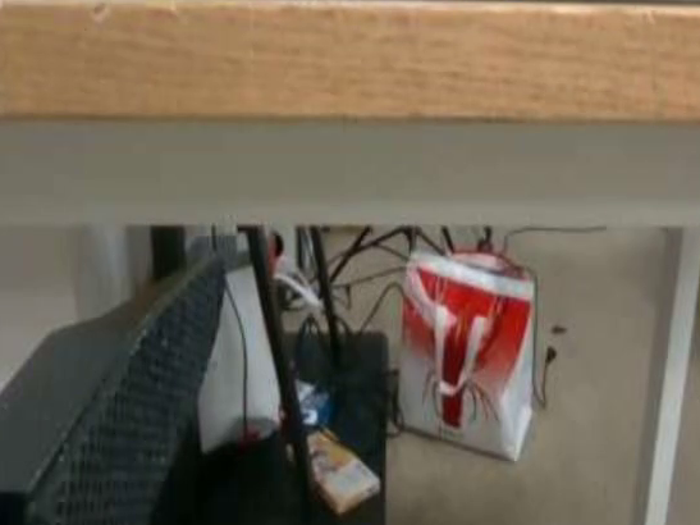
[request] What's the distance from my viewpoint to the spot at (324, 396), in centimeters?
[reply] The depth is 140.4 cm.
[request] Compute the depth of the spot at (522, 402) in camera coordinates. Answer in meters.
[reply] Somewhere near 1.413 m.
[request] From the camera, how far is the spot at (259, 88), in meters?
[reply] That's 0.150 m.
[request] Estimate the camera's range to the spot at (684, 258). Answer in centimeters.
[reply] The depth is 72.6 cm.
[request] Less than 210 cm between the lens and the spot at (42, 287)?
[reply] Yes.
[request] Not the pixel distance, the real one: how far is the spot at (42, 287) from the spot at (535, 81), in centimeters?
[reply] Approximately 89.6 cm.
